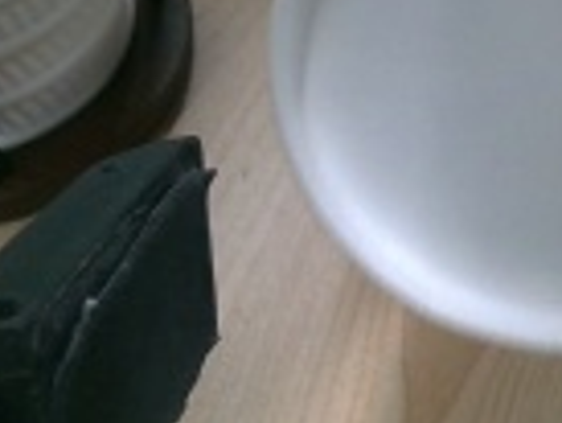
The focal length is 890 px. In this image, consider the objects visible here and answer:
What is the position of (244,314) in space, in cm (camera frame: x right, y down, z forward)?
(-0.7, 2.3, 20.7)

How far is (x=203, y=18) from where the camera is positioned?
246 millimetres

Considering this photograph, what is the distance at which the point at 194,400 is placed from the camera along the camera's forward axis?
0.198 metres

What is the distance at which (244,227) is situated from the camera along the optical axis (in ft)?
0.712

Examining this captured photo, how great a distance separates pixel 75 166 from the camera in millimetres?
213

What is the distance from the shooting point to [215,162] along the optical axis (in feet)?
0.740

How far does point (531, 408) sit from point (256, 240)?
7.4 cm

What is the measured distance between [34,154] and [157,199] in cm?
13.3

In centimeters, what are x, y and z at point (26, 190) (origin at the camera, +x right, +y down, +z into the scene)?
(-5.5, -0.5, 21.2)

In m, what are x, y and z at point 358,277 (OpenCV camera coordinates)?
(0.019, 0.015, 0.210)

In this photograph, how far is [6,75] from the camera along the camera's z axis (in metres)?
0.193

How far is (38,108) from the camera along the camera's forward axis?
0.679ft

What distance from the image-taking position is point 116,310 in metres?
0.077

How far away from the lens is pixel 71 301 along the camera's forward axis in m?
0.072
